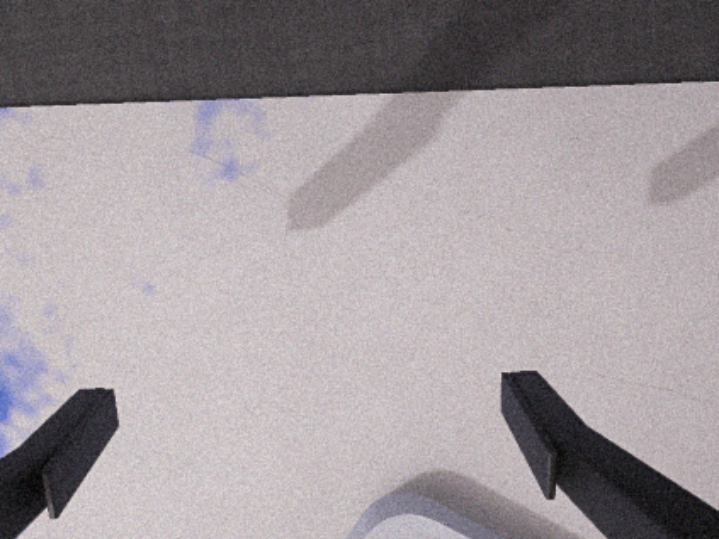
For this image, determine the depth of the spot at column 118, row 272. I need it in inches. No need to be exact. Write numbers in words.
Seven inches.
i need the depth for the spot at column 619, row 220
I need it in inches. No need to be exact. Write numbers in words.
Seven inches.
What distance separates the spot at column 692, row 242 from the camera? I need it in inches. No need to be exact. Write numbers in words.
Eight inches.
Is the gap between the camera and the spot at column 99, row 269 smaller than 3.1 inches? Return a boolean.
False
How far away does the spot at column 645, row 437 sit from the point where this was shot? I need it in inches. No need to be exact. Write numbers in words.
Eight inches.
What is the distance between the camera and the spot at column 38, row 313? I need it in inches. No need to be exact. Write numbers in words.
Seven inches.
